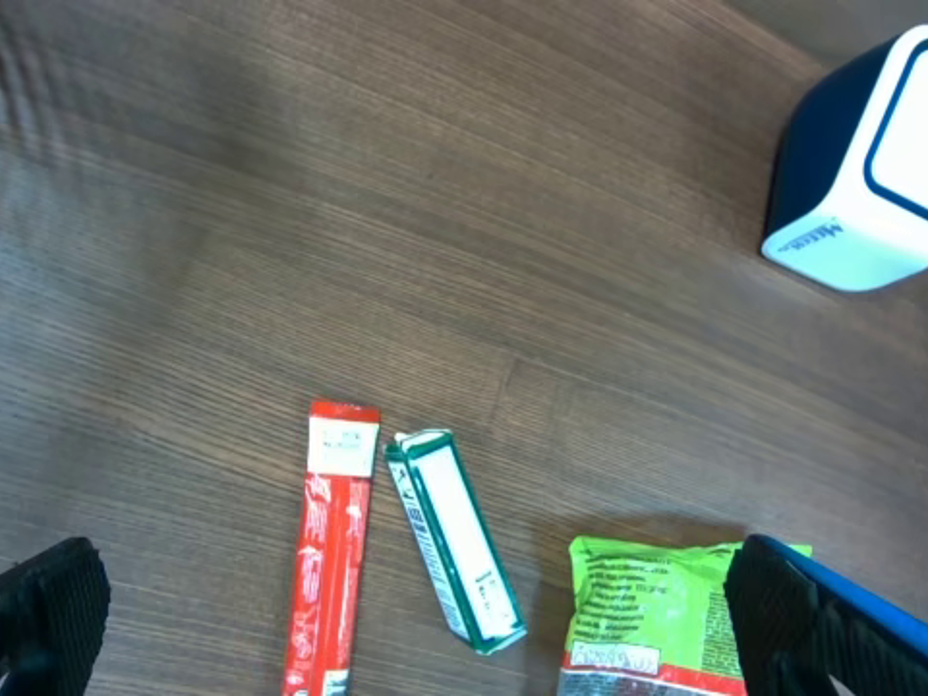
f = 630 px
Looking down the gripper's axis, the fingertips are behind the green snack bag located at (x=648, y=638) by 14.1 centimetres.
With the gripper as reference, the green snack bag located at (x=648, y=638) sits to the right.
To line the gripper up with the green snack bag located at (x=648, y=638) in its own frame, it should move 11.2 centimetres right and 18.9 centimetres down.
